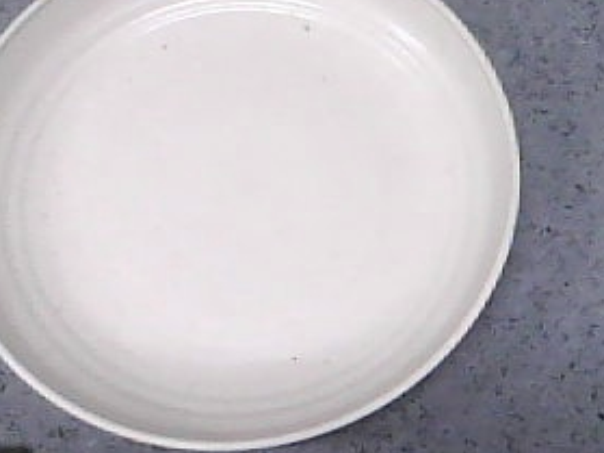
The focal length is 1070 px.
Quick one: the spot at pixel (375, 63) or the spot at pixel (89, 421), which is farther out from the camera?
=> Probably the spot at pixel (375, 63).
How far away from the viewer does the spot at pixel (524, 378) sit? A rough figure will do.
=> 36 cm.
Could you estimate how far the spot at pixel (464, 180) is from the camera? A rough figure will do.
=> The depth is 38 cm.
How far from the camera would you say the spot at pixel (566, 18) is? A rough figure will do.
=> Around 42 cm.
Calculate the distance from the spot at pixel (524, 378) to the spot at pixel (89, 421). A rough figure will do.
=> Around 14 cm.
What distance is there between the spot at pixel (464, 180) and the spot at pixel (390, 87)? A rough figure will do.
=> Looks like 5 cm.
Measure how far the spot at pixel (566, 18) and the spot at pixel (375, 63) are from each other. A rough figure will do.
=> It's about 8 cm.
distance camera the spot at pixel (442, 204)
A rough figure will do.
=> 38 cm or so.
